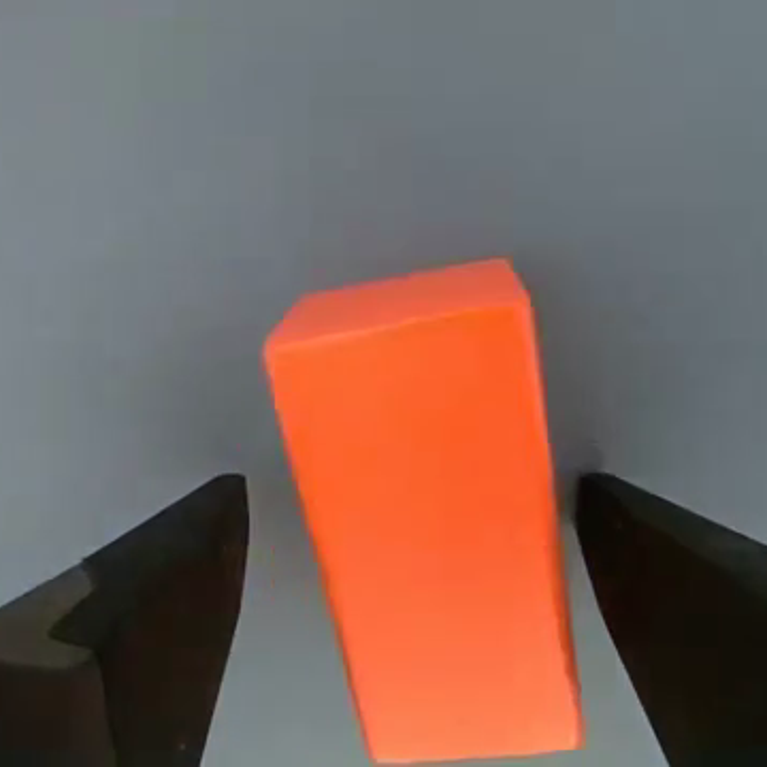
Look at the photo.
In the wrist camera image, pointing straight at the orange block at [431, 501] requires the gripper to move up.
